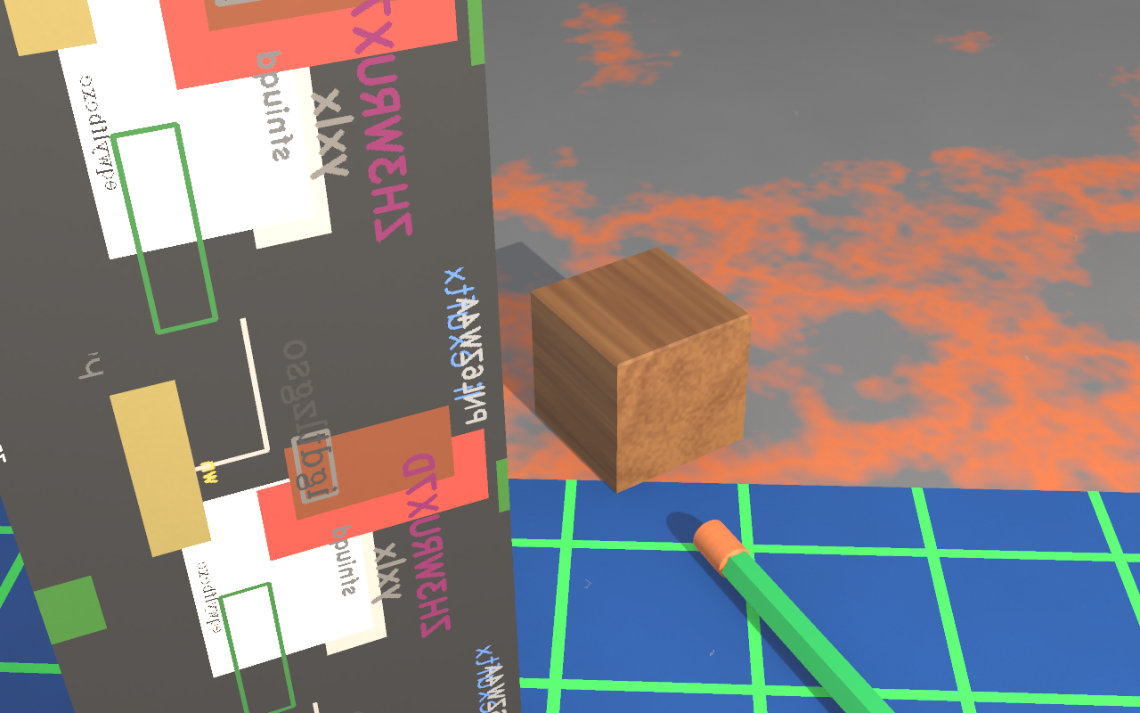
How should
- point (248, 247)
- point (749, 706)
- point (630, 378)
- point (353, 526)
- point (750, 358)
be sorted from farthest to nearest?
point (750, 358), point (630, 378), point (749, 706), point (353, 526), point (248, 247)

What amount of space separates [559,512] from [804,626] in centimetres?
7.1

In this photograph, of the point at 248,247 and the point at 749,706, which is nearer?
the point at 248,247

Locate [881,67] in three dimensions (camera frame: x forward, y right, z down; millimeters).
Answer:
(554, 127, -118)

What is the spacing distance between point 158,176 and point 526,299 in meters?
0.26

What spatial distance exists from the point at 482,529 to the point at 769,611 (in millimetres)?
109

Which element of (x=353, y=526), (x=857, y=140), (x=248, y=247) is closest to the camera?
(x=248, y=247)

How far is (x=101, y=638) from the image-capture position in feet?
0.64

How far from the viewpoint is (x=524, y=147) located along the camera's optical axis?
0.50 meters

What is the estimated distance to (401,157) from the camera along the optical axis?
0.17 m

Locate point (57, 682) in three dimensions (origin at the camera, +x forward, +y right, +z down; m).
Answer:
(0.295, -0.111, 0.071)

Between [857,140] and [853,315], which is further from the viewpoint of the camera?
[857,140]

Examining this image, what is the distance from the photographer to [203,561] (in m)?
0.19

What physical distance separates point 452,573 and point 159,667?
46mm

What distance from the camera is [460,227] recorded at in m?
0.18

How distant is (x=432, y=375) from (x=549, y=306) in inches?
5.89

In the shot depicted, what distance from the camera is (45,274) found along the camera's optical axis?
16.1 centimetres

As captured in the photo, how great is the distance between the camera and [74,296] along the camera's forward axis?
0.538 feet

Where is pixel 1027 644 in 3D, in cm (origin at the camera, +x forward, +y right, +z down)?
(29.9, 10.1, 6.3)

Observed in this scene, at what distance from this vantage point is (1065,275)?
42.2 cm

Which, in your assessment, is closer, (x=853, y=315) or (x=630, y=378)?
(x=630, y=378)

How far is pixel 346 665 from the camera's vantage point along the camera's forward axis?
21.6cm

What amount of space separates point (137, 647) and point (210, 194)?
0.07 metres
